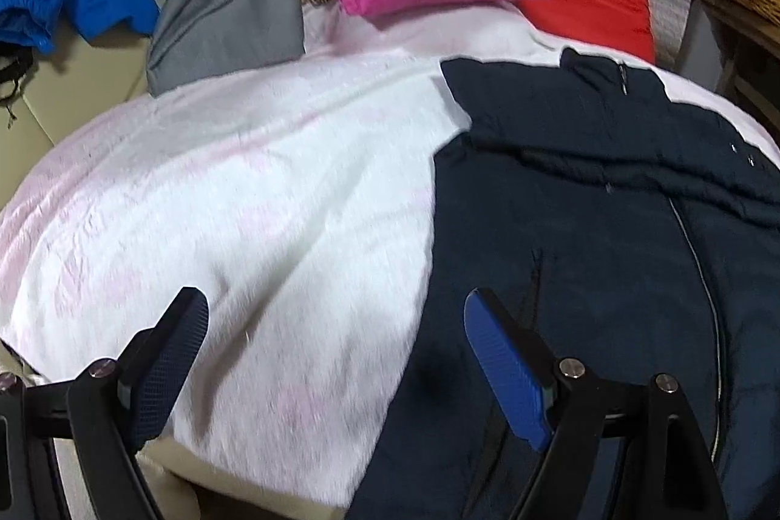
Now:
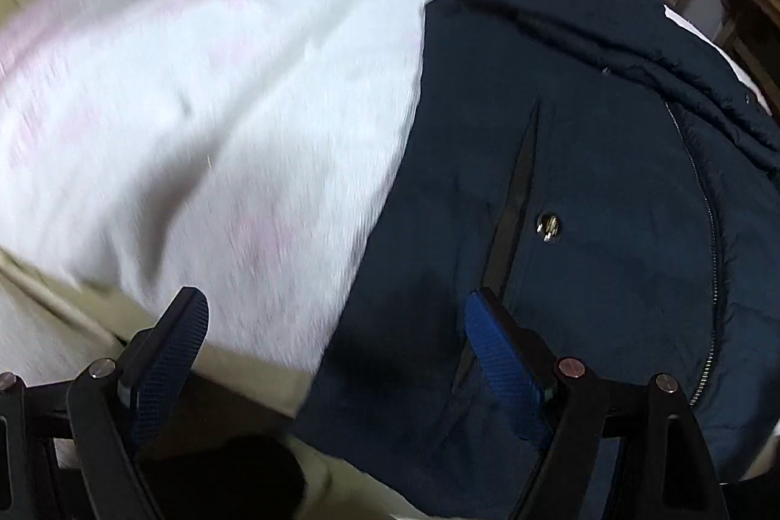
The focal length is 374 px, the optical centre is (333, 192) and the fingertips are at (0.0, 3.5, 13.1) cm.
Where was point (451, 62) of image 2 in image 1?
[459, 222]
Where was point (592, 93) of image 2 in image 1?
[594, 222]
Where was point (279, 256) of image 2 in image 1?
[314, 420]
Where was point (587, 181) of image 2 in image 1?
[586, 325]
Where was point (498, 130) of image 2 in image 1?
[502, 291]
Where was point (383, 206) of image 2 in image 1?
[402, 376]
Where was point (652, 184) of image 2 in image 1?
[653, 306]
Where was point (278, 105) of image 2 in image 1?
[305, 280]
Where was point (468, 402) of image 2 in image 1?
[482, 515]
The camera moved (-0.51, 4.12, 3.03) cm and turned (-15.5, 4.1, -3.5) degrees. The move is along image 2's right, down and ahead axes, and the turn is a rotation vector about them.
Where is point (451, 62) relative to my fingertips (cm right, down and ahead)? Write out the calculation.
Same point in image 1: (459, 222)
Lens distortion: too large to triangulate
Depth ~ 22.2 cm
Right of the camera ~ 7.6 cm
Down from the camera ~ -8.4 cm
Offset = (right, down, depth) - fingertips = (7.6, -8.4, 22.2) - (0.0, 3.5, 13.1) = (7.6, -11.9, 9.1) cm
Between the fingers? no
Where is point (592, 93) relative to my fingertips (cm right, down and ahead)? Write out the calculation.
Same point in image 1: (594, 222)
Lens distortion: too large to triangulate
Depth ~ 21.6 cm
Right of the camera ~ 18.7 cm
Down from the camera ~ -7.2 cm
Offset = (right, down, depth) - fingertips = (18.7, -7.2, 21.6) - (0.0, 3.5, 13.1) = (18.7, -10.7, 8.5) cm
Between the fingers? no
